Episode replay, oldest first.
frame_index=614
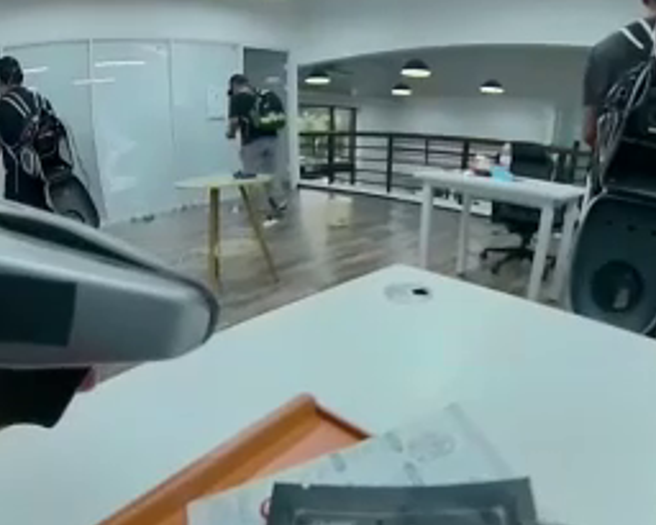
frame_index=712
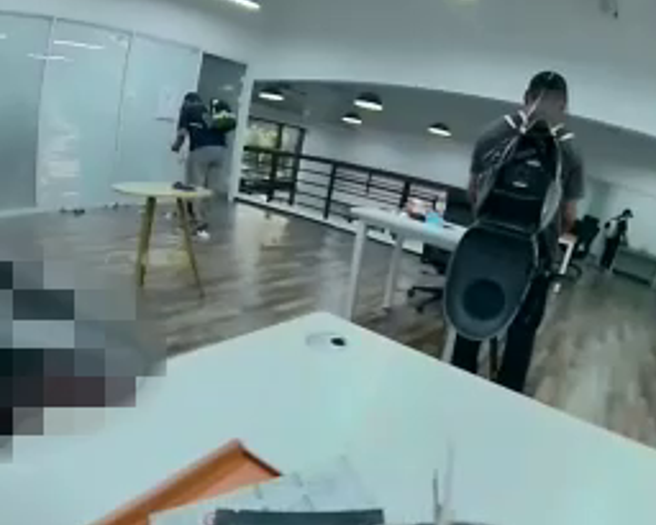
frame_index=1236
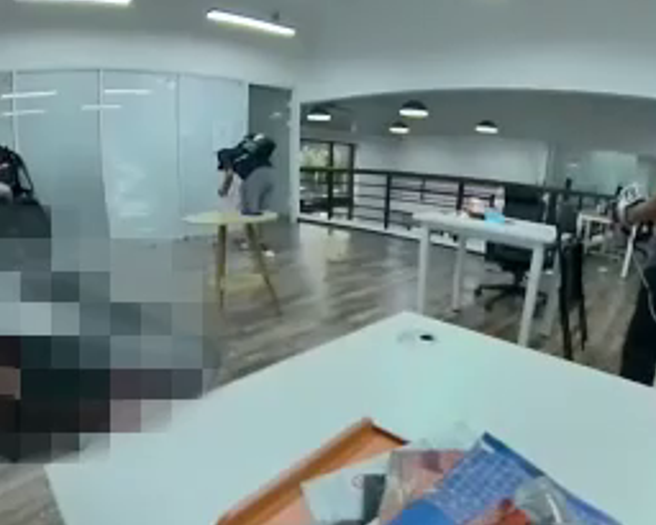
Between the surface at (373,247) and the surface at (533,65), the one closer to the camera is the surface at (533,65).
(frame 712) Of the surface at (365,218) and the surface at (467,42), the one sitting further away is the surface at (467,42).
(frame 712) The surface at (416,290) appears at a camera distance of 10.8 feet.
